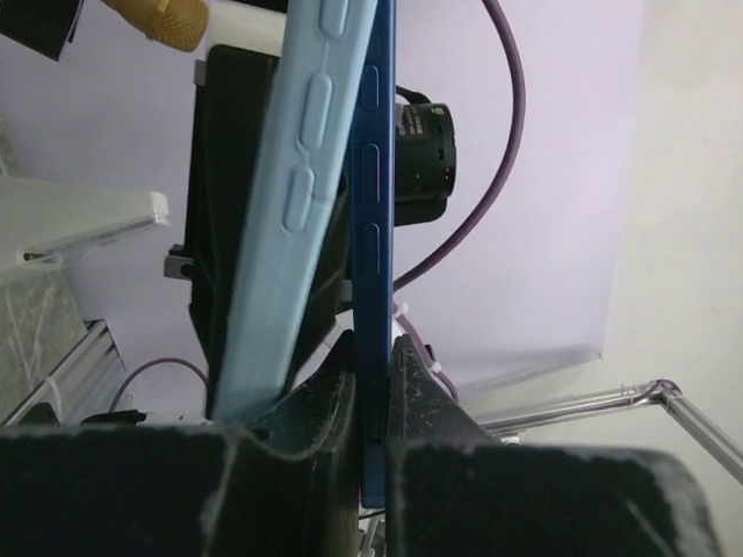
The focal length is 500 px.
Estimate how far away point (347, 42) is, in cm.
8.8
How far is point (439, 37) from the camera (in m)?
0.68
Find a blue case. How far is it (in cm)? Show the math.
Pixel: (326, 29)
Edges: (250, 200), (329, 217)
Size in the image = sqrt((329 - 250)^2 + (217 - 200)^2) = 81 px
True size: about 1.5 cm
Depth = focal length * true size / size in the image = 500 * 1.5 / 81 = 9.3 cm
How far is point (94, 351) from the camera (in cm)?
71.6
